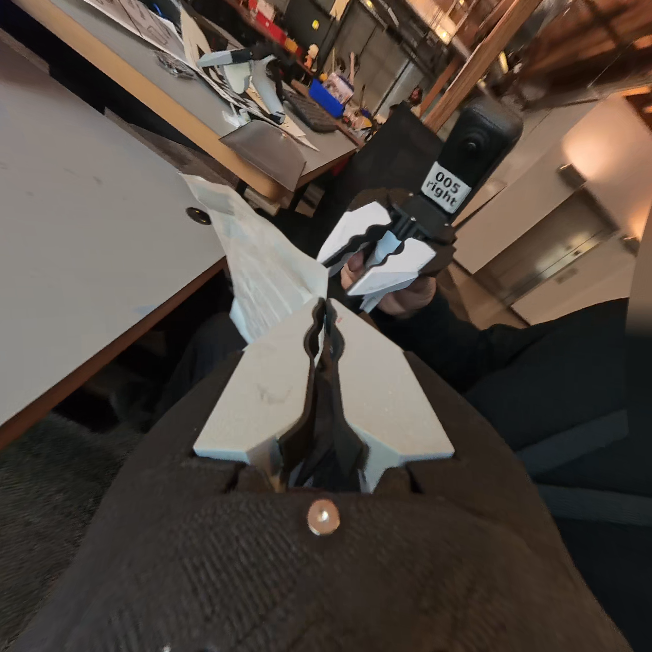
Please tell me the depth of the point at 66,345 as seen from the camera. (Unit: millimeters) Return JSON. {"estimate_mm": 188}
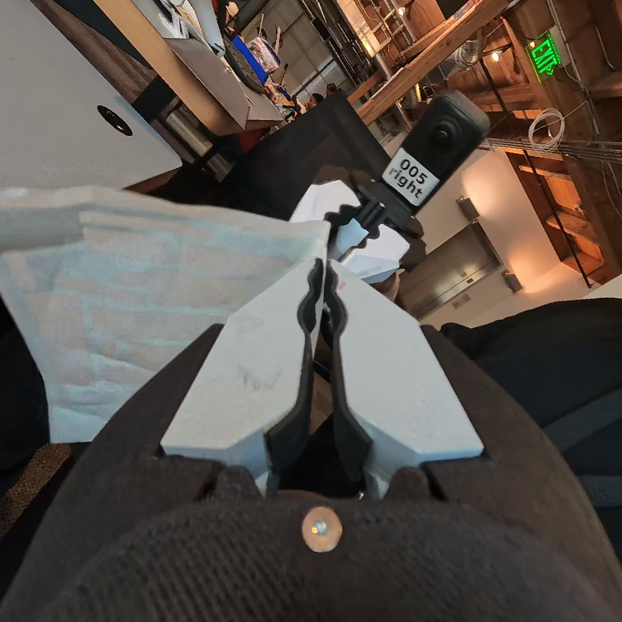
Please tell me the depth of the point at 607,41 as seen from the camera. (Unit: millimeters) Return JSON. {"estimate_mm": 2918}
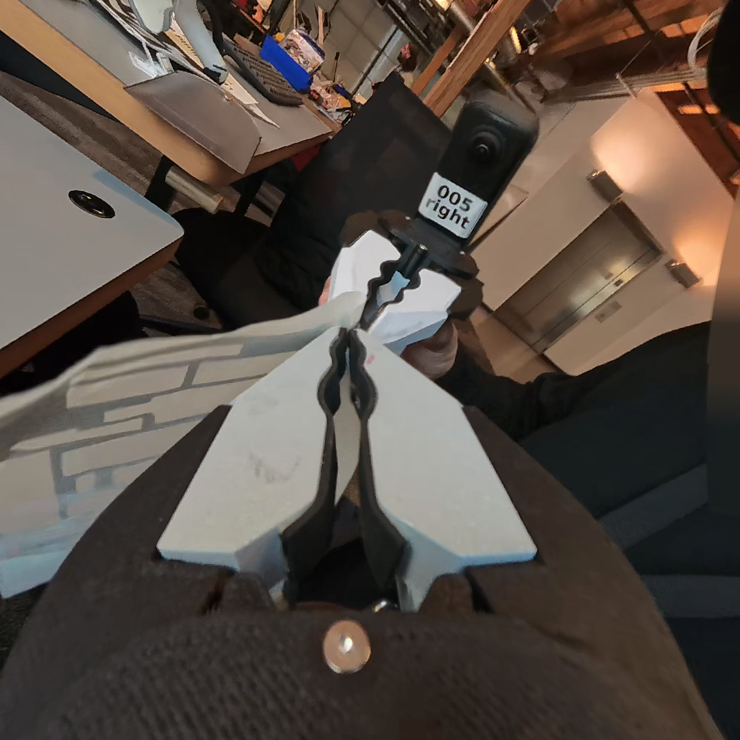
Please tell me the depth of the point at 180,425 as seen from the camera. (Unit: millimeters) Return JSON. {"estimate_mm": 140}
